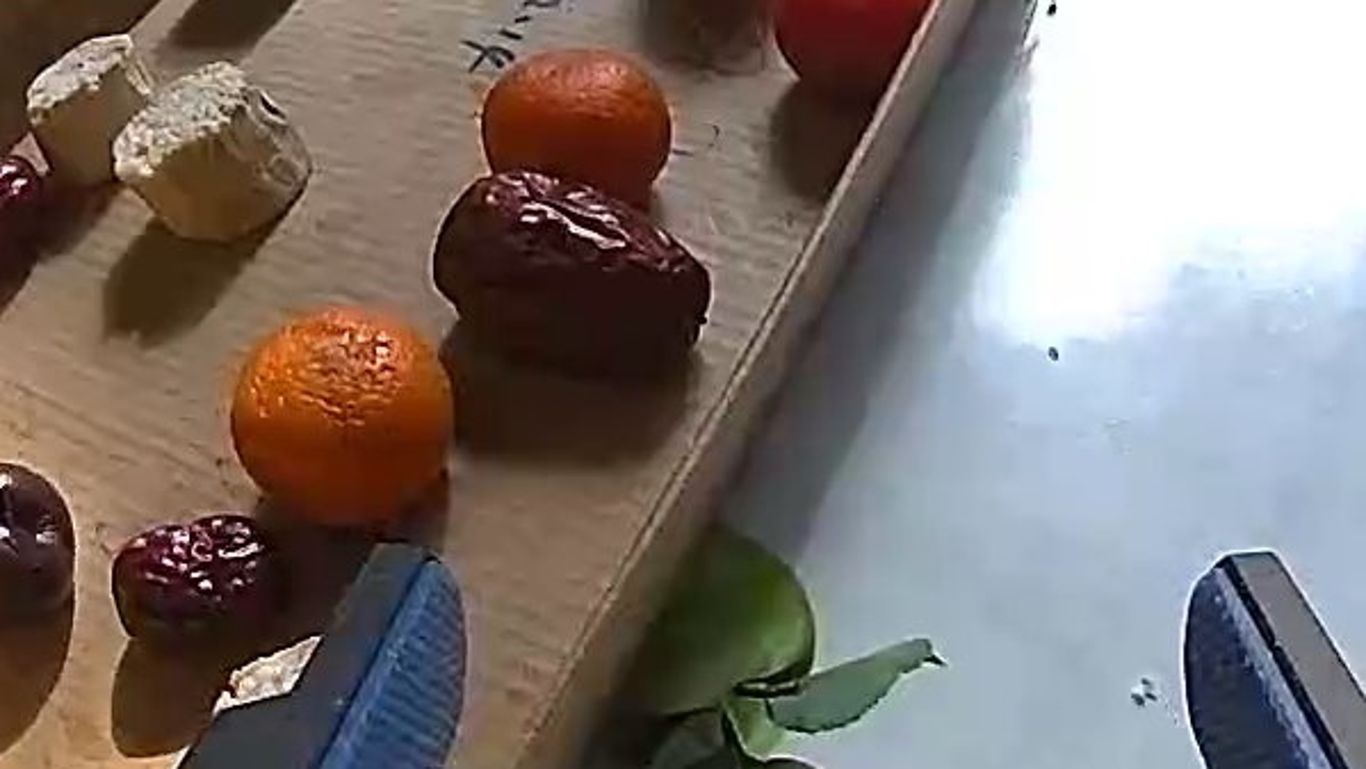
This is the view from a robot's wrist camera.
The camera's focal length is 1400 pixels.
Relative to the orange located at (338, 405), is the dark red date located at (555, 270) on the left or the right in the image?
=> right
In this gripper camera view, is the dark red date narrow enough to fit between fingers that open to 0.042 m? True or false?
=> true
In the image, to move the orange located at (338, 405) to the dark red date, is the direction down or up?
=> up
